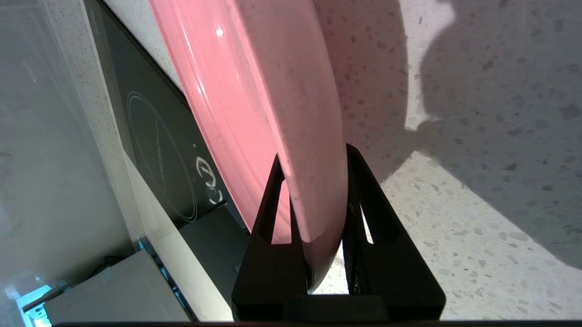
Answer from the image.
1. Find the distance between the surface at (194,181) and the camera. Measure in centimeters.
roughly 35.5 cm
2. Tell me the distance from the viewpoint to the surface at (162,67). Measure in centimeters.
roughly 30.6 cm
3. Tell me how far into the scene the surface at (196,157) sits, measured from the camera. Measure in centimeters.
roughly 31.8 cm
4. I want to know how far the surface at (196,166) is from the surface at (152,33). Measure in centimeters.
roughly 13.9 cm
5. So how far away from us is the surface at (171,112) in this picture? Measure in centimeters.
roughly 31.6 cm
